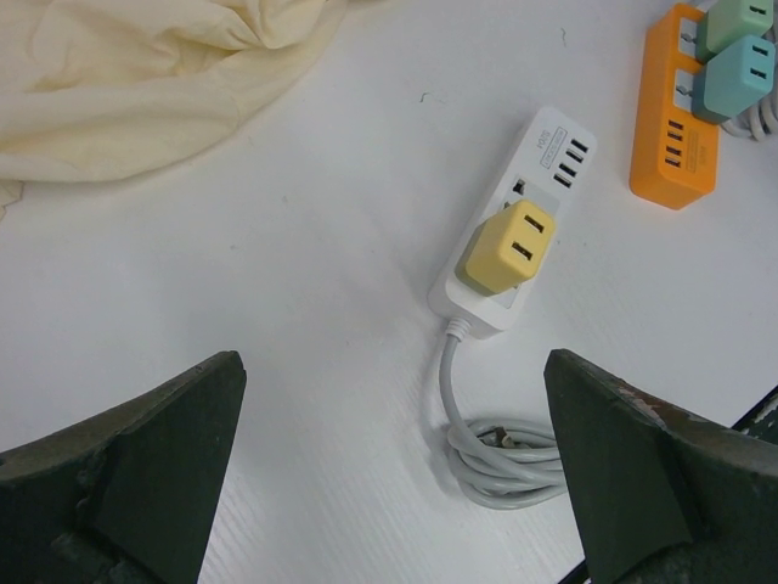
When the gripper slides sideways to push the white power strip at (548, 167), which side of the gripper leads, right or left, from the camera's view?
right
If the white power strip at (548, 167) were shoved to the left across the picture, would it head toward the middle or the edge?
the middle
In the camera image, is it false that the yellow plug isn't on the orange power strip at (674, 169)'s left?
yes
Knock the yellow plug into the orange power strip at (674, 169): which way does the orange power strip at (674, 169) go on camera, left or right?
right
